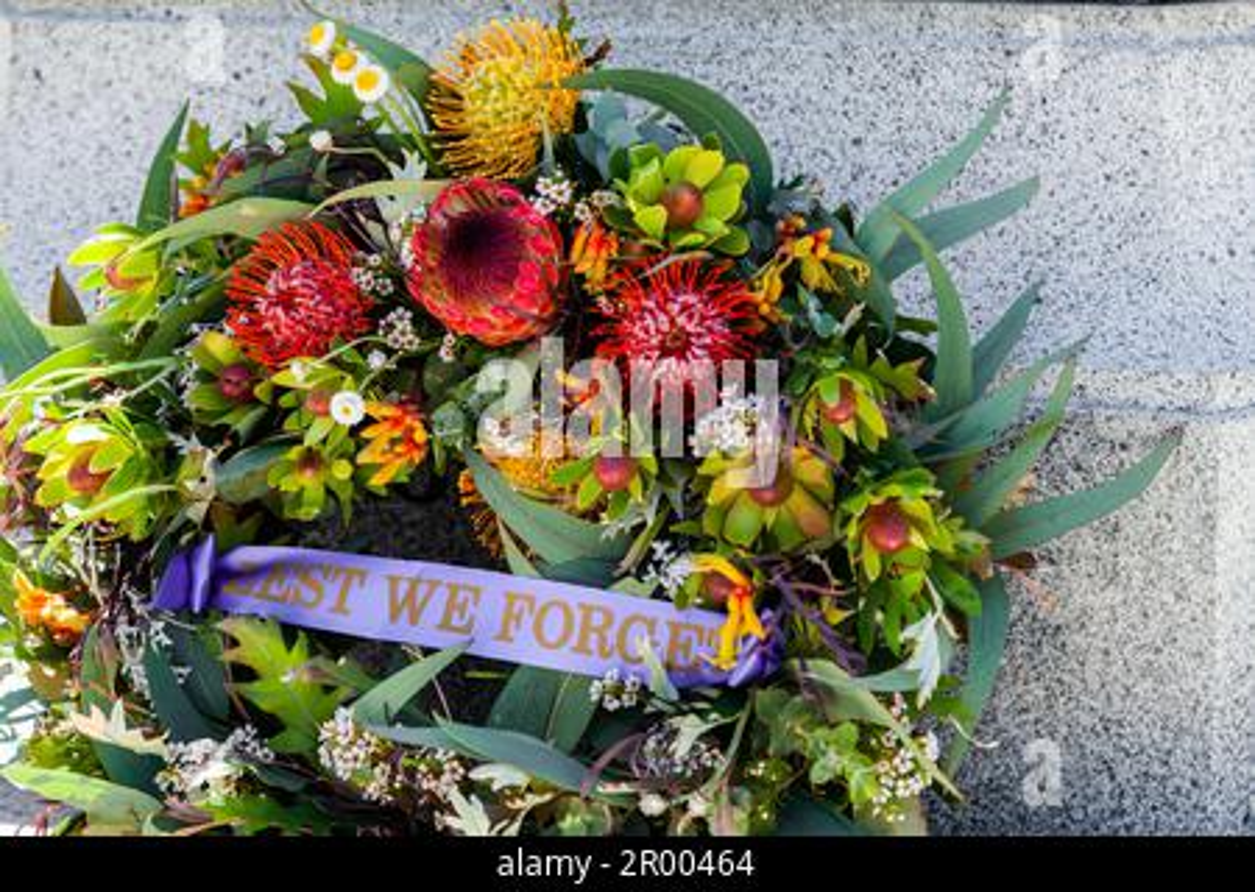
**Question:** Compute the depth of the yellow flower seen at [503, 96] in camera coordinates. Report lengths in metres. Tell me briefly.
**Answer:** Maybe 1.33 metres.

**Question:** the camera and point [598, 648] more than 3 metres apart?
**Answer:** No

**Question:** Let me know the depth of the orange flower seen at [734, 609]. Report lengths in metres. Tell me briefly.
**Answer:** The orange flower seen at [734, 609] sits about 1.27 metres away.

